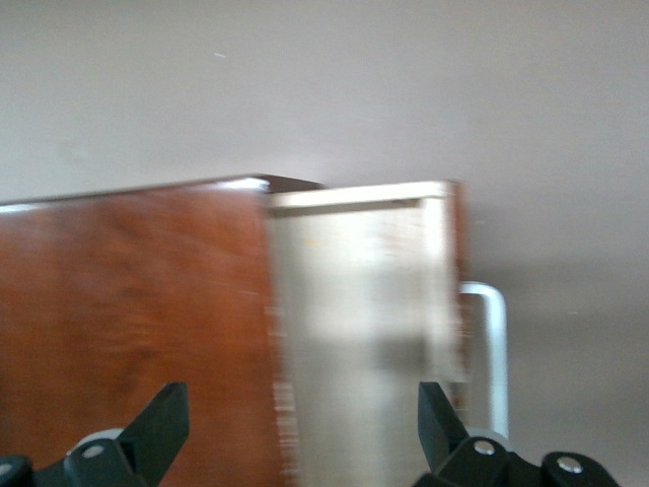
Tell me the horizontal and vertical moves to align the end effector with the box at (x=132, y=303).
(a) 12.9cm to the right and 1.2cm up (b) 12.9cm to the left and 1.2cm up
b
Determine the axial distance between the fingertips and the box at (x=132, y=303).
(a) 22.9cm (b) 11.5cm (c) 5.8cm
b
Which horizontal and vertical shift centers the end effector on the tray at (x=355, y=303)?
(a) 3.3cm to the right and 0.1cm up (b) 3.3cm to the left and 0.1cm up
a
I'd like the distance from the camera to the tray at (x=355, y=303).
(a) 20.9cm (b) 33.1cm
b
